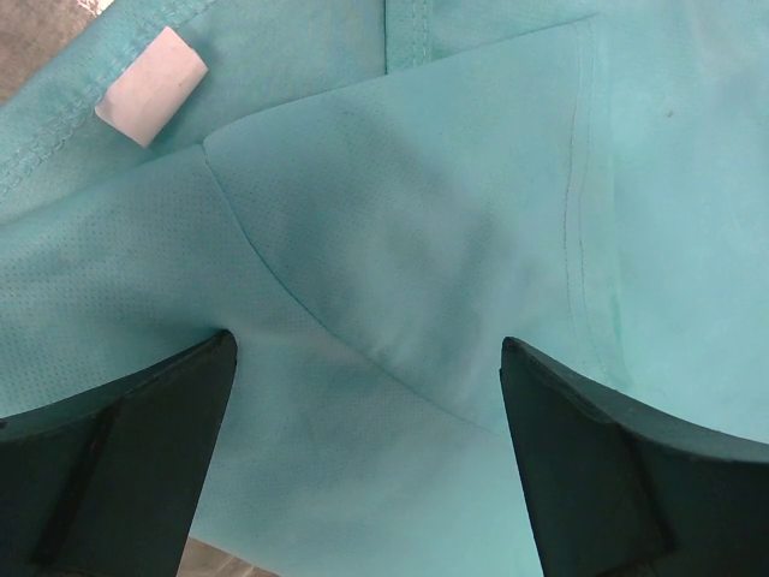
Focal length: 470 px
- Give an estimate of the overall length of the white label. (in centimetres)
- approx. 2.8 cm
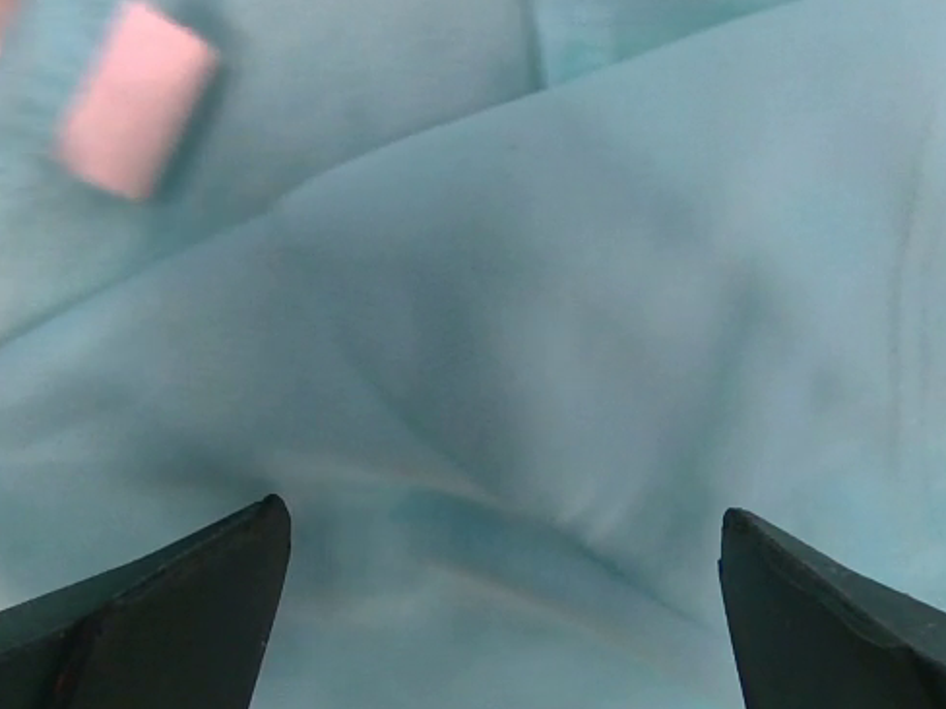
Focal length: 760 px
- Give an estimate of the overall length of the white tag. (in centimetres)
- approx. 2.9 cm
